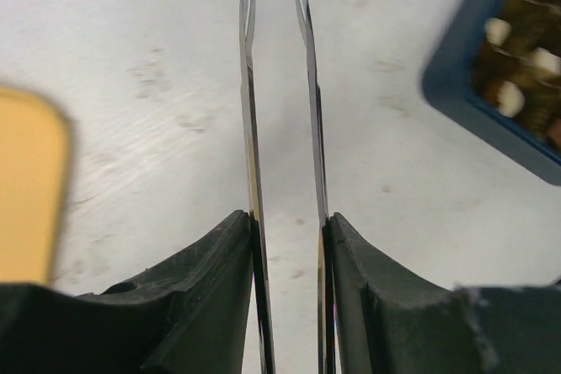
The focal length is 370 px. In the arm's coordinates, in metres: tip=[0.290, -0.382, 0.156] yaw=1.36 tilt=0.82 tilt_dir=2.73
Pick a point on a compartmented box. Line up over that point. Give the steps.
Compartmented box: pixel (542, 77)
Where the gripper would land: (259, 182)
Offset right in the picture ≈ 0.218 m
Offset up in the picture ≈ 0.085 m
Picture right, in the arm's axes = (cos(yaw), sin(yaw)) = (cos(1.36), sin(1.36)) = (0.209, 0.978)
Picture up, in the arm's axes = (-sin(yaw), cos(yaw)) = (-0.978, 0.209)
Move = offset right × picture right + offset up × picture up = 0.218 × (0.209, 0.978) + 0.085 × (-0.978, 0.209) = (-0.038, 0.231) m
New position = tip + move = (0.290, -0.382) + (-0.038, 0.231) = (0.252, -0.151) m
Length of the move = √((-0.038)² + 0.231²) = 0.234 m
Already lined up (within 0.02 m)? 0.234 ≥ 0.02, so no
